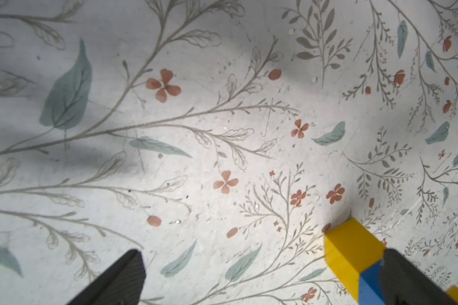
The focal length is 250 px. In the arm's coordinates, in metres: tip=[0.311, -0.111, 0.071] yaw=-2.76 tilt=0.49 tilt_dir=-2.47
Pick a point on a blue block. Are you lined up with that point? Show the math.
Blue block: pixel (371, 302)
Where the gripper would land: (216, 185)
Error right in the picture ≈ 0.087 m
Error up in the picture ≈ -0.082 m
Picture right, in the arm's axes = (cos(yaw), sin(yaw)) = (cos(-2.76), sin(-2.76)) = (-0.928, -0.372)
Picture up, in the arm's axes = (-sin(yaw), cos(yaw)) = (0.372, -0.928)
Move = error right · picture right + error up · picture up = 0.087 · (-0.928, -0.372) + (-0.082) · (0.372, -0.928) = (-0.111, 0.044) m
Target = tip + move = (0.311, -0.111) + (-0.111, 0.044) = (0.200, -0.067) m
Length of the move = √((-0.111)² + 0.044²) = 0.119 m
Lined up (within 0.02 m)? 0.119 ≥ 0.02, so no
